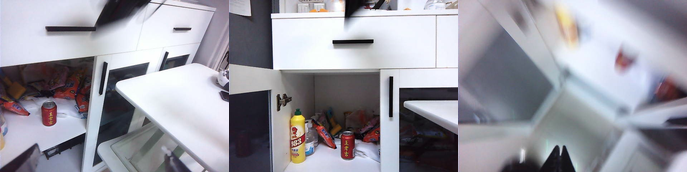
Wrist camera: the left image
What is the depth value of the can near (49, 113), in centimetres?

73.8 cm.

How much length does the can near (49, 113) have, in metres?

0.121 m.

